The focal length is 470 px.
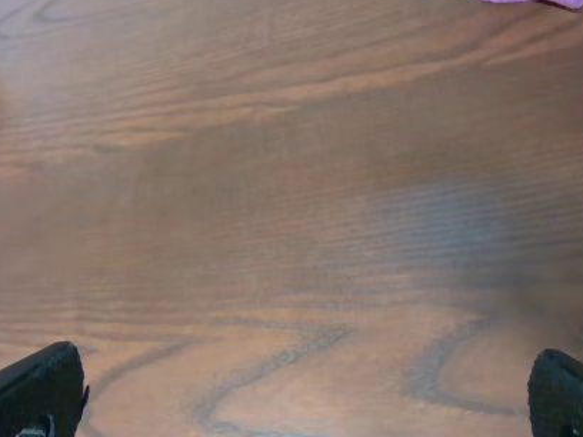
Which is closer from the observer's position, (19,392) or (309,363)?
(19,392)

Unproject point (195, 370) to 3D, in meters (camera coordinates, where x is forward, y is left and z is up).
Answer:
(0.310, 0.064, -0.101)

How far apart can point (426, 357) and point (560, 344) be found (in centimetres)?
7.0

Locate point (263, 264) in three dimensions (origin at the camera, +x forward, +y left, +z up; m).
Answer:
(0.324, 0.019, -0.032)

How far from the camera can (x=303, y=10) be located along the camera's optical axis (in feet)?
1.36

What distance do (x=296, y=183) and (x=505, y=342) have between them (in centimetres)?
17.3

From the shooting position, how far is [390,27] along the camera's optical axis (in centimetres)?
37.0

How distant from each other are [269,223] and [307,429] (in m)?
0.14

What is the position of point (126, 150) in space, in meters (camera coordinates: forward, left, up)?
(0.423, 0.149, 0.062)

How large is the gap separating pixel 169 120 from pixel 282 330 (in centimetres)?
22.6

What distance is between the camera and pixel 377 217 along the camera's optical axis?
30.7 cm

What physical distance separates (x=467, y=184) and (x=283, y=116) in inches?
6.12

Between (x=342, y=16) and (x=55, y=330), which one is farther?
(x=342, y=16)

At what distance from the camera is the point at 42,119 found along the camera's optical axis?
0.49 m

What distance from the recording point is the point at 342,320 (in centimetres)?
28.7

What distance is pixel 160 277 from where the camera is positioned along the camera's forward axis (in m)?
0.35

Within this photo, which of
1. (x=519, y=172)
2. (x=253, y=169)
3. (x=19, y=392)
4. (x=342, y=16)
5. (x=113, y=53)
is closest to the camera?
(x=19, y=392)

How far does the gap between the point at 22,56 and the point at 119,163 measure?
0.26 m

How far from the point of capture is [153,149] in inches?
16.22

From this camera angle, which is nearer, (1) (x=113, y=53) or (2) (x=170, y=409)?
(2) (x=170, y=409)

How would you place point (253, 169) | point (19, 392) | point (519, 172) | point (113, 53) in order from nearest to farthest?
point (19, 392), point (519, 172), point (253, 169), point (113, 53)

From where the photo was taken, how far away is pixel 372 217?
308mm

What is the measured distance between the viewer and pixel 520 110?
0.985ft
